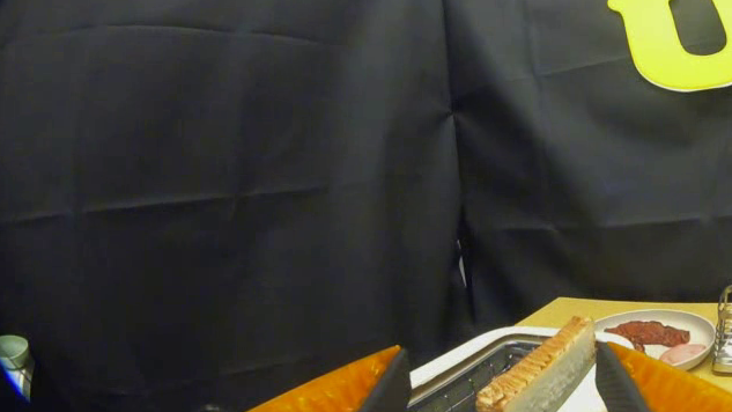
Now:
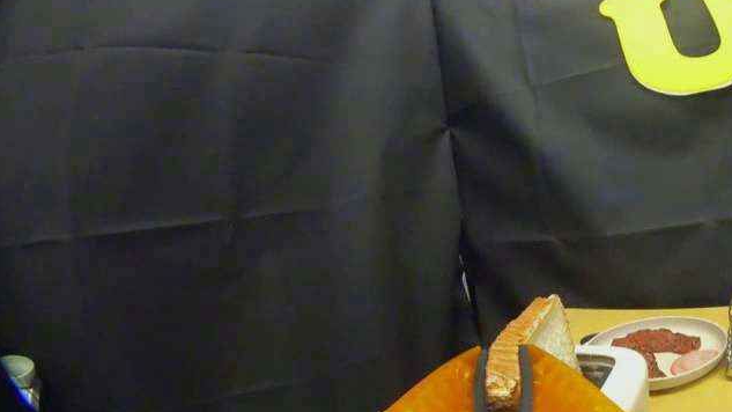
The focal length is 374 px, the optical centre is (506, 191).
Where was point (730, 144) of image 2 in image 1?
[730, 142]
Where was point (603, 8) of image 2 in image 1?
[611, 3]
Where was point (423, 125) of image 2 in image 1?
[428, 109]
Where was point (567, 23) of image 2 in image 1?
[575, 16]
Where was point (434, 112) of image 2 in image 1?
[439, 97]
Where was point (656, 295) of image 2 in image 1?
[649, 288]
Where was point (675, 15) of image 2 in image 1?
[683, 13]
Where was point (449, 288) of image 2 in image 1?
[446, 273]
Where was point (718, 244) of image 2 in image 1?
[713, 240]
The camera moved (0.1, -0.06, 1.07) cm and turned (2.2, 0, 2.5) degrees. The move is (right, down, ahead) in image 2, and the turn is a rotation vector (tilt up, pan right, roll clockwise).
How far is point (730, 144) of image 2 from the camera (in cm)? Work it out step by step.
Match in image 1: (730, 142)
Lens distortion: too large to triangulate
Depth ≈ 56.4 cm
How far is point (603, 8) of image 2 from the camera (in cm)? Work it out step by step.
Match in image 1: (611, 3)
Lens distortion: too large to triangulate
Depth ≈ 66.7 cm
